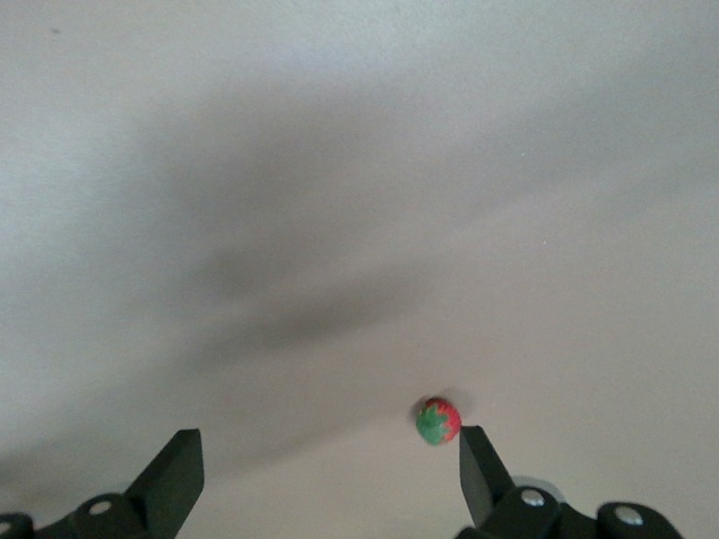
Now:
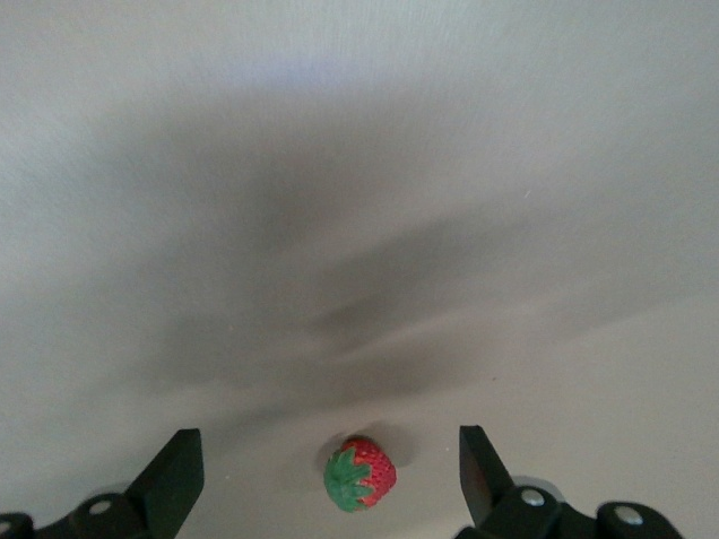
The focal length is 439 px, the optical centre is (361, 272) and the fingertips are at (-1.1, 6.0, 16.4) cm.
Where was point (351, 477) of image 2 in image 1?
[436, 422]
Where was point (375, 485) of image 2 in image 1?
[451, 426]
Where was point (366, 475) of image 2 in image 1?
[446, 420]
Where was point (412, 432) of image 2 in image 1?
[471, 394]
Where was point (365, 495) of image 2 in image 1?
[446, 433]
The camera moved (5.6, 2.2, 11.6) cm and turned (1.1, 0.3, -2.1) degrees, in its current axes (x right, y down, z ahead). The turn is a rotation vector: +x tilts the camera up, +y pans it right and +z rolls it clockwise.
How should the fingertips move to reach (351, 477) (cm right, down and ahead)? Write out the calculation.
In image 1: (436, 422)
Lens distortion: small
Without the rotation = (436, 422) rotated by (-1.1, -0.3, 2.1) degrees = (428, 434)
Parallax in x = 428 − 351 = 77 px
Pixels from centre = 428 − 361 = 67 px
Depth = (focal length × move right − pixels from centre × move ahead) / parallax = (439 × 5.6 − 67 × 11.6) / 77 = (2458.4 − 777.2) / 77 = 1681.2 / 77 = 21.8 cm
Right of the camera = (x − centre x) × depth / focal length = (351 − 361) × 21.8 / 439 = -0.5 cm
Down from the camera = (y − centre y) × depth / focal length = (477 − 272) × 21.8 / 439 = 10.2 cm
From the fingertips = (right, down, depth) − fingertips = (-0.5, 10.2, 21.8) − (-1.1, 6.0, 16.4) = (0.6, 4.2, 5.4) cm
Would the fingertips close on that exact spot? no
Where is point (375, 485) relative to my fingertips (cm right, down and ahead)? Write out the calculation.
In image 1: (451, 426)
Lens distortion: small
Without the rotation = (451, 426) rotated by (-1.1, -0.3, 2.1) degrees = (443, 439)
Parallax in x = 443 − 375 = 68 px
Pixels from centre = 443 − 361 = 82 px
Depth = (focal length × move right − pixels from centre × move ahead) / parallax = (439 × 5.6 − 82 × 11.6) / 68 = (2458.4 − 951.2) / 68 = 1507.2 / 68 = 22.2 cm
Right of the camera = (x − centre x) × depth / focal length = (375 − 361) × 22.2 / 439 = 0.7 cm
Down from the camera = (y − centre y) × depth / focal length = (485 − 272) × 22.2 / 439 = 10.8 cm
From the fingertips = (right, down, depth) − fingertips = (0.7, 10.8, 22.2) − (-1.1, 6.0, 16.4) = (1.8, 4.8, 5.8) cm
Would the fingertips close on that exact spot? no
